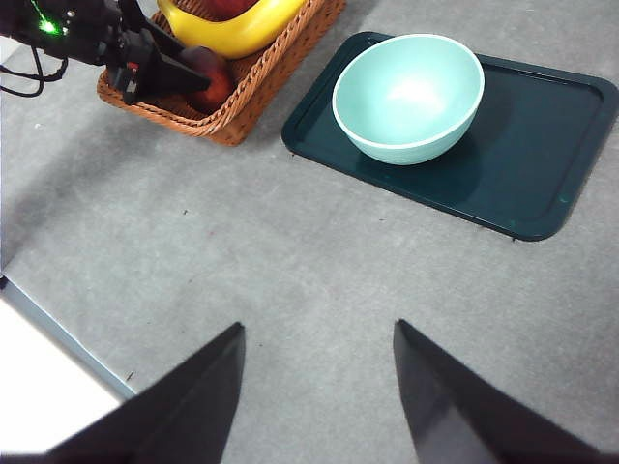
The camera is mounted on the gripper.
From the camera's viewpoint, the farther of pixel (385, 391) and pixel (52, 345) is pixel (52, 345).
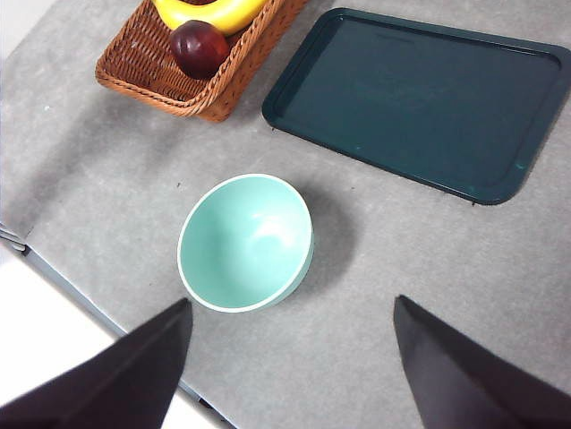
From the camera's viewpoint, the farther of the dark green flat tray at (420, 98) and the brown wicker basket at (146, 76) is the brown wicker basket.
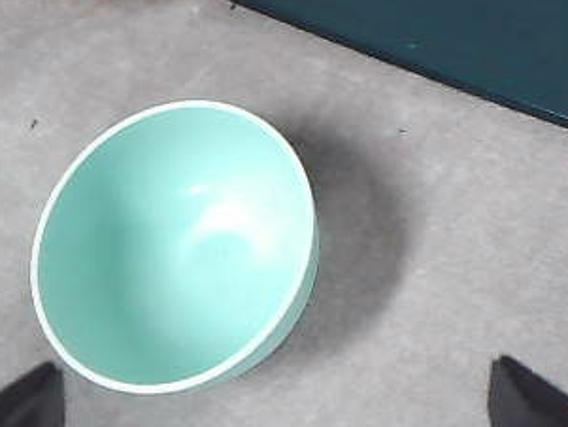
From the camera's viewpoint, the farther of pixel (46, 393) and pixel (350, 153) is pixel (350, 153).
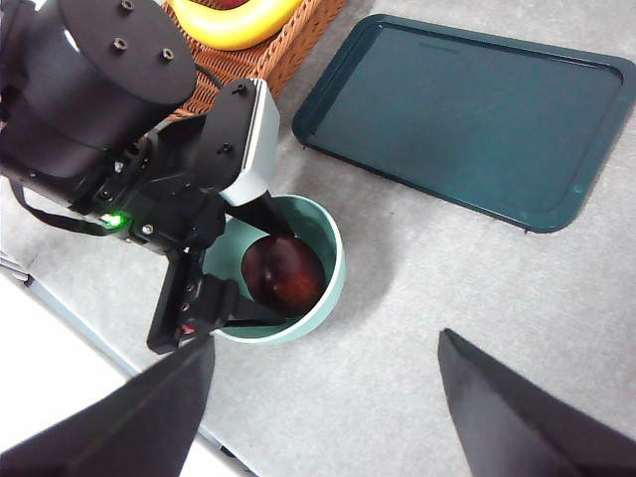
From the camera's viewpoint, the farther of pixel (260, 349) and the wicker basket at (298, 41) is the wicker basket at (298, 41).
